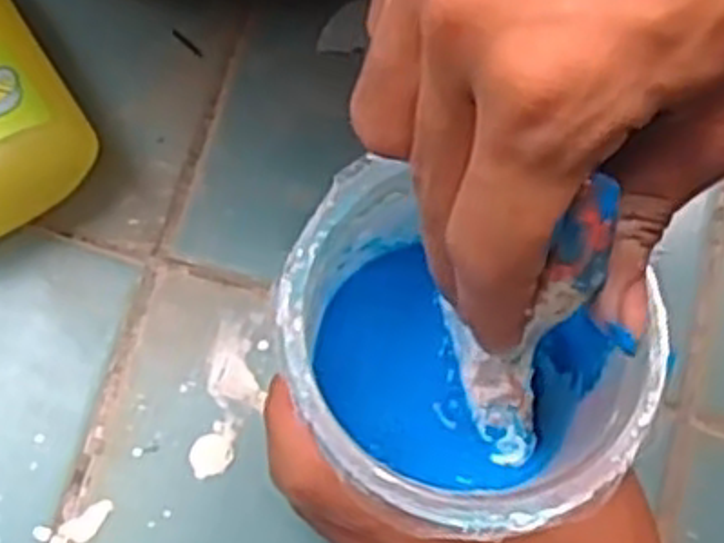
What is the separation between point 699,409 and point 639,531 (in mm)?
87

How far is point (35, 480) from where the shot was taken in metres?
0.396

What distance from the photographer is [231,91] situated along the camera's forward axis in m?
0.443

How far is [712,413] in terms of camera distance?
0.423 meters

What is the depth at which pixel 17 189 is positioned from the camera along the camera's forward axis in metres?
0.384

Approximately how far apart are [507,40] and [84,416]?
0.268 meters

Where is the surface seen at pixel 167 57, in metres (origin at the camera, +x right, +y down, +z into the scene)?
(-0.078, -0.086, 0.443)

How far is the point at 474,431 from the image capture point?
31.5cm

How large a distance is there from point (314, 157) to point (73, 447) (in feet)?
0.465

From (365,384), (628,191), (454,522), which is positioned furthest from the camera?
(365,384)

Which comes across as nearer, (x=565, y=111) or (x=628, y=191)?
(x=565, y=111)

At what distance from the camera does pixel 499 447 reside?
12.36 inches

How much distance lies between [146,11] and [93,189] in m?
0.078

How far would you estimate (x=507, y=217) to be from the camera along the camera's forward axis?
0.205m

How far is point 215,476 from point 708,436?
0.179 metres

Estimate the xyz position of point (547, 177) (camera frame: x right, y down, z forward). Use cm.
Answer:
(3.2, -1.6, 19.6)

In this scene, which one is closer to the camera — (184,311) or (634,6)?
(634,6)

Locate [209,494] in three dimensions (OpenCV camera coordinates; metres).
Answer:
(-0.054, 0.079, 0.399)

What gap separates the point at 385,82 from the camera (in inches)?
8.87

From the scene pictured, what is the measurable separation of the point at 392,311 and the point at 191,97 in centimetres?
16.3

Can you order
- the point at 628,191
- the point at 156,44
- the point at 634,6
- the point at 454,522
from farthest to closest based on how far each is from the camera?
the point at 156,44 > the point at 454,522 > the point at 628,191 > the point at 634,6

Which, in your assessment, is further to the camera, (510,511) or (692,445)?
(692,445)

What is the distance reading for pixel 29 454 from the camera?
0.398 m
